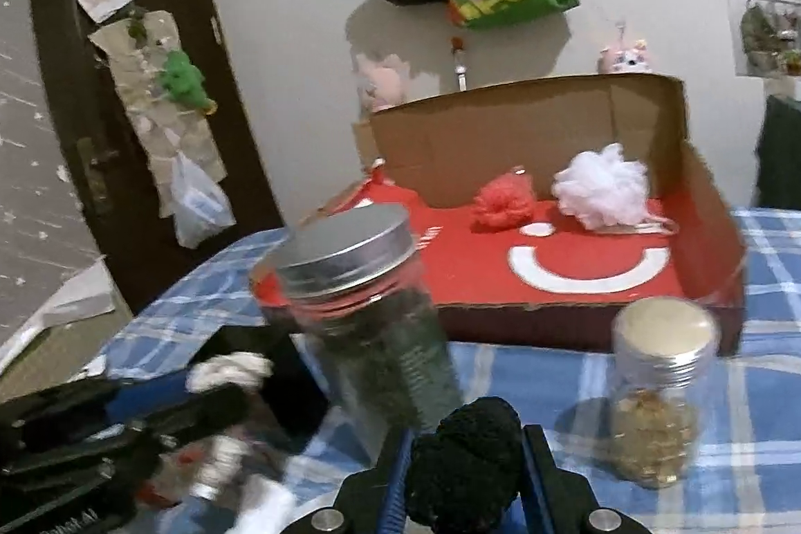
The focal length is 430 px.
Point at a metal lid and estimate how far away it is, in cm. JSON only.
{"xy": [340, 251], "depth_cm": 13.5}
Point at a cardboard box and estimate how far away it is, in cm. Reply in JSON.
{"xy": [444, 145], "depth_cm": 46.4}
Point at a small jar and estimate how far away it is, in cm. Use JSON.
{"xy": [663, 339], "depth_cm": 14.1}
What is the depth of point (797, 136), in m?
0.72
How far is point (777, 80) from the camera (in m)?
0.81
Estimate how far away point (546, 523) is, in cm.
7.6
